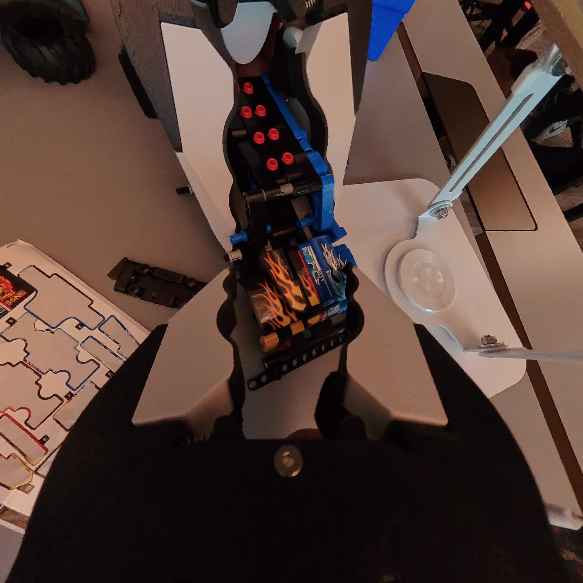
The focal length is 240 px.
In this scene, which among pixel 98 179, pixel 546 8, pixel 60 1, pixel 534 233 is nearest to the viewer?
pixel 546 8

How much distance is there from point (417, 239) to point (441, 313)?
0.076 m

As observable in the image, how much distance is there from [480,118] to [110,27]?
0.461m

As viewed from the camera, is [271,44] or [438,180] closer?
[271,44]

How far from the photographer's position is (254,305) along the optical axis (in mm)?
136

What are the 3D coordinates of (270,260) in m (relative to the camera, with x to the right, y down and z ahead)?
(-0.012, -0.017, 0.135)

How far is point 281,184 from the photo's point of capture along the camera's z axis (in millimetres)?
123

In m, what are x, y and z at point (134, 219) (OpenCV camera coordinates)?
(-0.118, -0.054, 0.185)

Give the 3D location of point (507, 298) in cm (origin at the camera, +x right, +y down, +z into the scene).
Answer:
(23.1, 0.7, 26.2)

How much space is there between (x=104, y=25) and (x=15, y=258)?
0.785ft

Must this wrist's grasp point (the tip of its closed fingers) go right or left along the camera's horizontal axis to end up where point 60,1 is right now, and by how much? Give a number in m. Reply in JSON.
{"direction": "left", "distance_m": 0.198}

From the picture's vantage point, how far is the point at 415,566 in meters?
0.038

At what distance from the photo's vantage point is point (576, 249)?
32.0 centimetres

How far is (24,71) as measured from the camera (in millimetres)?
196

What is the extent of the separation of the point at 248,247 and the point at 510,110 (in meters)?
0.175

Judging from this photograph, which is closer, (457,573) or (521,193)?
(457,573)

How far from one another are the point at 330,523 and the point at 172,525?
0.027 m

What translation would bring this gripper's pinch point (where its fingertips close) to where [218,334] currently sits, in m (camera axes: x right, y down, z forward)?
(-0.026, 0.030, -0.067)

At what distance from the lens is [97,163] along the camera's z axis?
189mm

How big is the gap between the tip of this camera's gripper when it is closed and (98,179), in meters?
0.167

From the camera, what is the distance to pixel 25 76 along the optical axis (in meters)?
0.194

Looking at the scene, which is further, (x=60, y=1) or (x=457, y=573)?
(x=60, y=1)

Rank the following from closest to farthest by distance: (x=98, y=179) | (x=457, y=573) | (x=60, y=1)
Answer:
(x=457, y=573) < (x=98, y=179) < (x=60, y=1)

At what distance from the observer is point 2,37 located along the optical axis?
6.98 inches

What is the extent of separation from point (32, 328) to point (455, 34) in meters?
0.681

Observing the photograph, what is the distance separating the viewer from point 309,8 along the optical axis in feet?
0.349

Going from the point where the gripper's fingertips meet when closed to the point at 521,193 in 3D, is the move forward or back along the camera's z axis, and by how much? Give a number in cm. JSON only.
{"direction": "forward", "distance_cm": 17.5}
